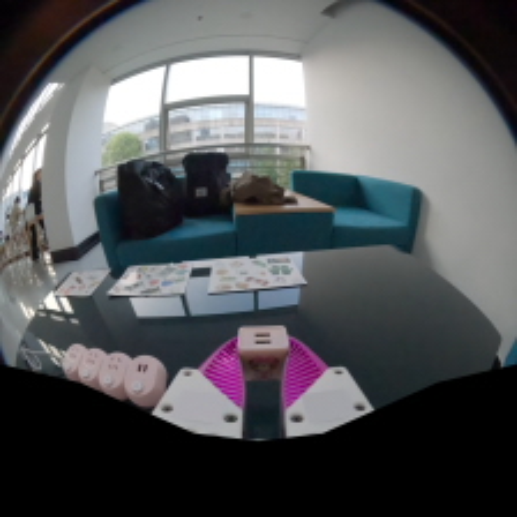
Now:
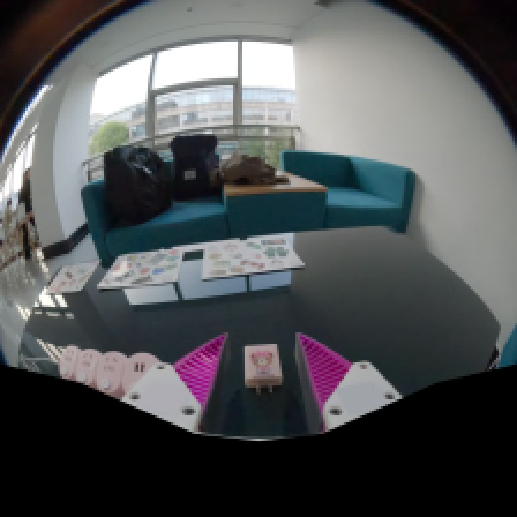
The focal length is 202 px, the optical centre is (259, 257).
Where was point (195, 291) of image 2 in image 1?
[201, 307]
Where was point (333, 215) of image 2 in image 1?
[340, 235]
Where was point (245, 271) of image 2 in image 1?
[250, 287]
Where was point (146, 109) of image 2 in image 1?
[159, 123]
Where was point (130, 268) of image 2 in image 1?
[140, 279]
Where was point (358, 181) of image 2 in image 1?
[366, 200]
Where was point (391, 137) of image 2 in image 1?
[398, 155]
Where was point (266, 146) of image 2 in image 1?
[277, 165]
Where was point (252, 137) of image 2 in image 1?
[264, 156]
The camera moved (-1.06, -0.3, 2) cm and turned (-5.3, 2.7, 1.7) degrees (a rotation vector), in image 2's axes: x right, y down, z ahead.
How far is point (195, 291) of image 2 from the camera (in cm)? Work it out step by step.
Same point in image 1: (201, 307)
Lens distortion: small
With the camera's turn undone = (201, 307) rotated by (5.3, -2.7, -1.7) degrees = (193, 290)
Shift in x = 193 - 195 = -2 px, too small to triangulate
Estimated depth ≈ 34.8 cm
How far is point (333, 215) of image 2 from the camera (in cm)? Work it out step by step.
Same point in image 1: (340, 235)
Lens distortion: too large to triangulate
Estimated depth ≈ 93.4 cm
